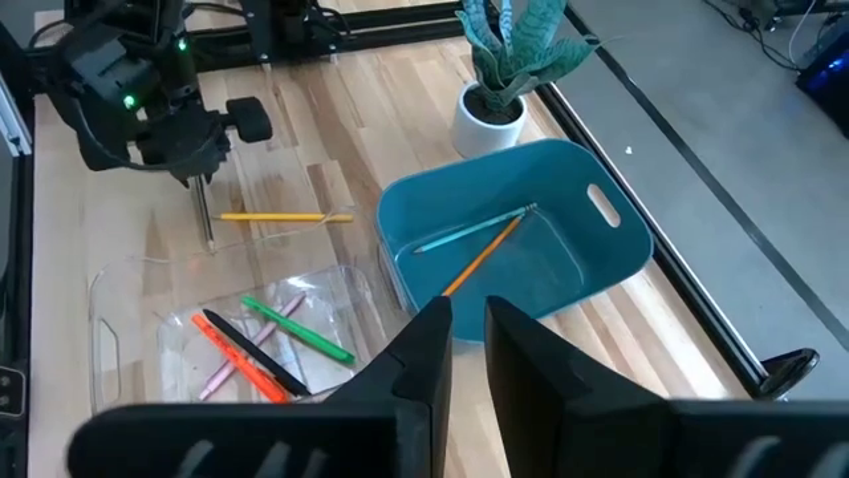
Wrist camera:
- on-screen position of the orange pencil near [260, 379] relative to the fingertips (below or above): below
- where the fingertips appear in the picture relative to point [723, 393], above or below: above
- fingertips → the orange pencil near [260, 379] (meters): 0.404
